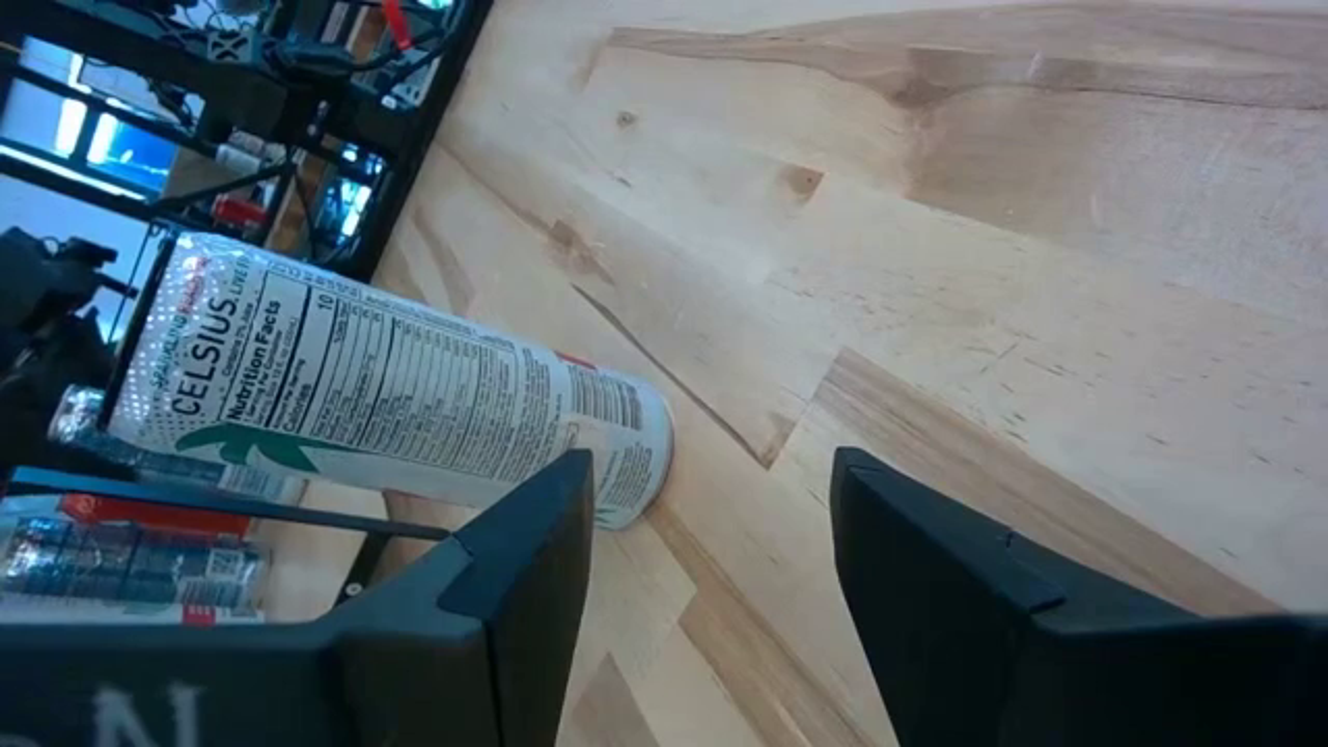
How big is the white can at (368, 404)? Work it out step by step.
Actual size ≈ 15.4 cm
Edge pixels: (132, 325), (649, 498)
Size in pixels = √((649 − 132)² + (498 − 325)²) = 545 px
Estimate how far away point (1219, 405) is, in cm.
12.6
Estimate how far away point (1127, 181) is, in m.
0.149
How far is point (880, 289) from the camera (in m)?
0.193
